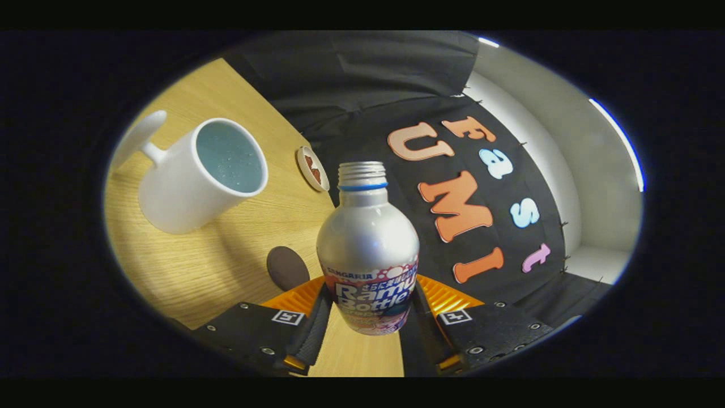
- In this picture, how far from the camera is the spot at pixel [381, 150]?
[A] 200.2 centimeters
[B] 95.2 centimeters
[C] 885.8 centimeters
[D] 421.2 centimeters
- [B] 95.2 centimeters
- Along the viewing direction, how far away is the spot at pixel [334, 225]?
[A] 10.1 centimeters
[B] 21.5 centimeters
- [A] 10.1 centimeters
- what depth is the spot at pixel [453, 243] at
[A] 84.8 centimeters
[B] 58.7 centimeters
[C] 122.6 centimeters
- [A] 84.8 centimeters
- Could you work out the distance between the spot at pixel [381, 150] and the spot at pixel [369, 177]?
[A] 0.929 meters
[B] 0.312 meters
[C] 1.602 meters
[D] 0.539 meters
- [A] 0.929 meters
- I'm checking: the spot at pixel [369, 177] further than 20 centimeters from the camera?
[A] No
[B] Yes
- [A] No
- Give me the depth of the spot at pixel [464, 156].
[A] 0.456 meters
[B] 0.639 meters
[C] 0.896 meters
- [C] 0.896 meters
